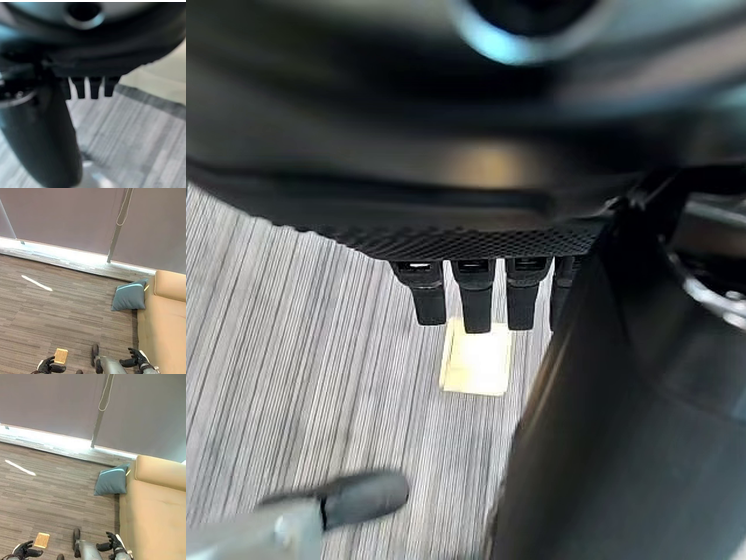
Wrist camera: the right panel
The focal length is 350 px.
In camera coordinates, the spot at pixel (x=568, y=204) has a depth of 6.5 centimetres.
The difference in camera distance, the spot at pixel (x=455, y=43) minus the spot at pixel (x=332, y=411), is -50.2 centimetres.
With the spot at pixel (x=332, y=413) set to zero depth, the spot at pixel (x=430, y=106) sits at -49.6 centimetres.
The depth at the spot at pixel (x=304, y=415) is 53.9 centimetres.
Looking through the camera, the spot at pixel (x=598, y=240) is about 7.3 centimetres away.
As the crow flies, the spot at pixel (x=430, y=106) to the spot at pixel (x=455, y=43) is 0.8 centimetres.
